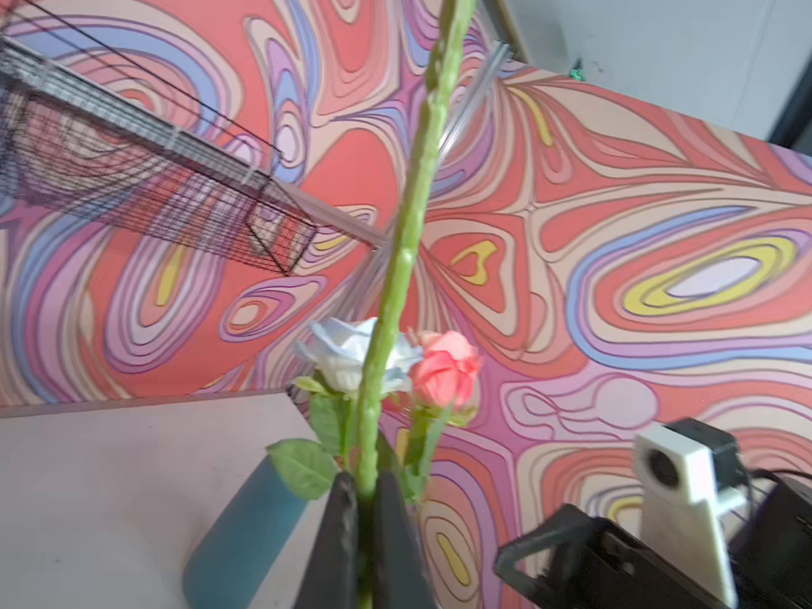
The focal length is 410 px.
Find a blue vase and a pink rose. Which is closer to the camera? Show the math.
Blue vase: pixel (230, 561), depth ≈ 50.9 cm
Pink rose: pixel (443, 374), depth ≈ 30.7 cm
Comparison: 30.7 < 50.9
Answer: pink rose
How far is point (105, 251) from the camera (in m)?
0.62
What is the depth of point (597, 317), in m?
0.75
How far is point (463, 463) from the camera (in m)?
0.84
